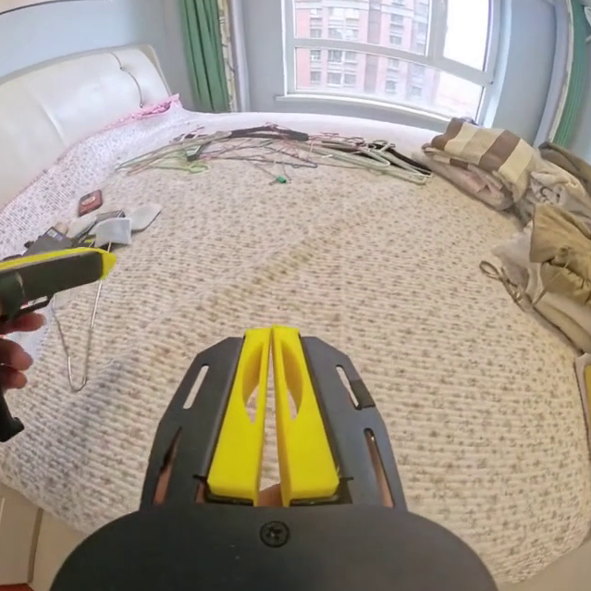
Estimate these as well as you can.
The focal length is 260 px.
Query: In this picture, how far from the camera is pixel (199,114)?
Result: 1403 mm
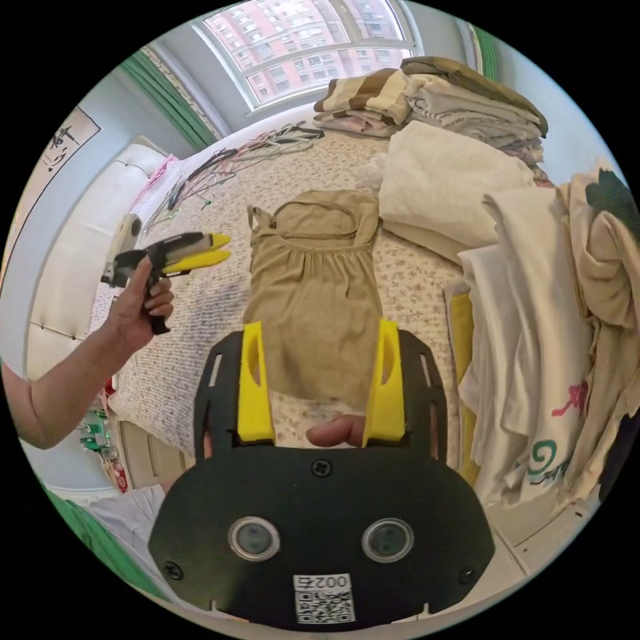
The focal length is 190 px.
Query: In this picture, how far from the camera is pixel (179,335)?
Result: 409 mm
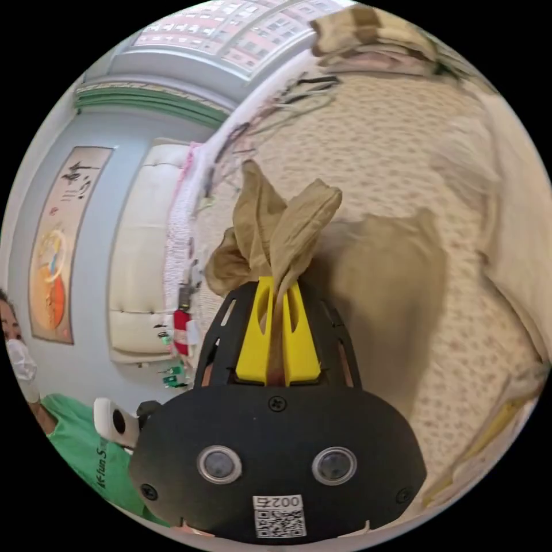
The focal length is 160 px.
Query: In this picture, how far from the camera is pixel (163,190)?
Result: 1063 mm
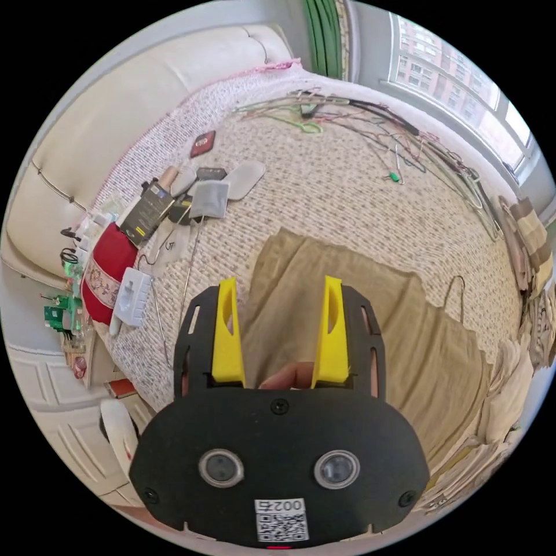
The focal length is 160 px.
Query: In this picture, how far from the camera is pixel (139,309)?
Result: 295 mm
